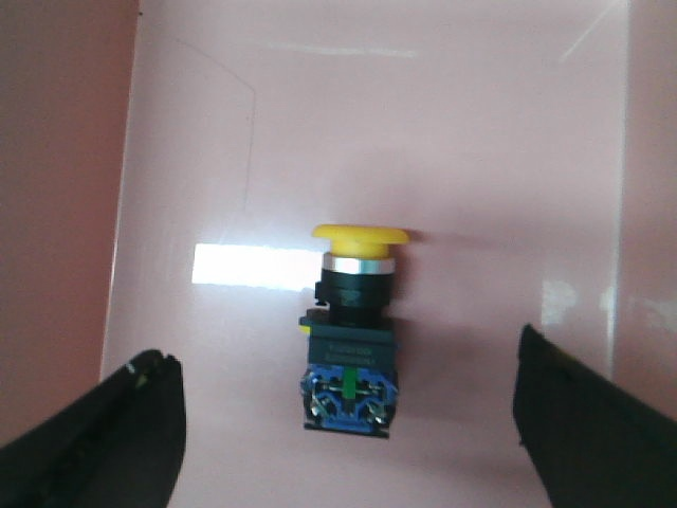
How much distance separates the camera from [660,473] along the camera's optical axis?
0.068m

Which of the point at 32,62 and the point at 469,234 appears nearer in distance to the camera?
the point at 32,62

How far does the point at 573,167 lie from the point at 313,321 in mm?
128

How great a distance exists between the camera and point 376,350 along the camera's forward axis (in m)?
0.192

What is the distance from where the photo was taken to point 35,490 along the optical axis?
6.7 cm

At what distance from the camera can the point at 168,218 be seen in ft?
0.767

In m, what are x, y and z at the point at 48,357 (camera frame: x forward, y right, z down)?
(0.196, -0.107, 0.043)

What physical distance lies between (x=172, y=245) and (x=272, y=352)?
65mm

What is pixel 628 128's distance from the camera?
220 millimetres

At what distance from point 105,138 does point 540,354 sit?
19.1cm

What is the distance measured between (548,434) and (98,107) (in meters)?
0.200

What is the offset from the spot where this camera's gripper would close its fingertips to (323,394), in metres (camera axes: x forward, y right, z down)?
(0.077, -0.007, 0.025)

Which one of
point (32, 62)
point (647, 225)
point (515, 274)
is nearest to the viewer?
point (32, 62)

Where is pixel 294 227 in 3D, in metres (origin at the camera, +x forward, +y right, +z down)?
(0.230, -0.018, -0.007)

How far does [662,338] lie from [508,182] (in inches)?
3.24

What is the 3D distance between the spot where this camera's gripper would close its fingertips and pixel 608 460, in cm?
5.3

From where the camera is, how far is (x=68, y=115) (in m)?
0.196

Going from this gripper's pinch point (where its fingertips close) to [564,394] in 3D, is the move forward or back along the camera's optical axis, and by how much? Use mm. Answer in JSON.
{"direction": "back", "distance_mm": 23}

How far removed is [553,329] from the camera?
22.1cm

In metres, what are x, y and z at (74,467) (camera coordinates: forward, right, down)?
(0.076, -0.038, 0.033)

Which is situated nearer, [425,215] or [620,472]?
[620,472]

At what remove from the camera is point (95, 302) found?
0.223m

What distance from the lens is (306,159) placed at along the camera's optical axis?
231mm

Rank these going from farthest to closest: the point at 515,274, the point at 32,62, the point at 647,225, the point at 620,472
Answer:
1. the point at 515,274
2. the point at 647,225
3. the point at 32,62
4. the point at 620,472

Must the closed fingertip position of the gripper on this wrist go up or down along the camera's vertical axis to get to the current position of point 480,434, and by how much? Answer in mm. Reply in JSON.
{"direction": "down", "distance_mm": 50}

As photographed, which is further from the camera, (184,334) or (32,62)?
(184,334)
